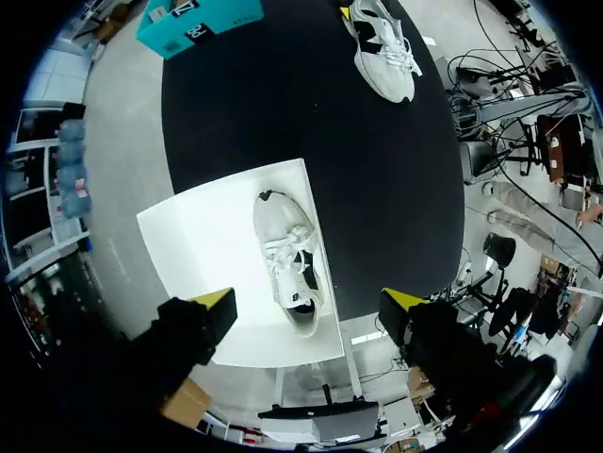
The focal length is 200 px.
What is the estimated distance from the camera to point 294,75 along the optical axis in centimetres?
33.2

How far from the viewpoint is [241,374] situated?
62.82 inches

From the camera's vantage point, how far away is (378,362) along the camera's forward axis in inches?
61.78

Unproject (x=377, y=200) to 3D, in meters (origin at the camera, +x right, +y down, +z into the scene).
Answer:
(0.151, -0.046, 0.400)

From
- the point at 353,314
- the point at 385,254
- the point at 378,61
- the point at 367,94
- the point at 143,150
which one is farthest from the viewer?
the point at 143,150

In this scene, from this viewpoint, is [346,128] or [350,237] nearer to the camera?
[346,128]

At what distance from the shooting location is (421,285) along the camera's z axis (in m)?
0.456

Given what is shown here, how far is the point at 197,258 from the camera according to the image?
1.373 ft

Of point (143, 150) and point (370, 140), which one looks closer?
point (370, 140)

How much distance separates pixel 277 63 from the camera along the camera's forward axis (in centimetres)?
32.3

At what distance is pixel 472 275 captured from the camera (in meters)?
1.329

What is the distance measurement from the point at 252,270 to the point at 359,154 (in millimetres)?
341

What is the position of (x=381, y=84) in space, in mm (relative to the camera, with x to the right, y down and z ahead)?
(149, -273, 304)

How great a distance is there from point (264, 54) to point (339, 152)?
0.288 meters

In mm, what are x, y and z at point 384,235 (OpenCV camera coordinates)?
(176, 29, 419)

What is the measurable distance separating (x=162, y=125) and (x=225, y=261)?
1.236 ft

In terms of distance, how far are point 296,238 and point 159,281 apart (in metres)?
1.705

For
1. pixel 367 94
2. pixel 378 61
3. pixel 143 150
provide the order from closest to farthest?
pixel 378 61, pixel 367 94, pixel 143 150

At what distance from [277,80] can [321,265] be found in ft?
1.352

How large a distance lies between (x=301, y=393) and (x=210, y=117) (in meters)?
2.508

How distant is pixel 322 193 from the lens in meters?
0.396

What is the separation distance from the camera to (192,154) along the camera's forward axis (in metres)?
0.370
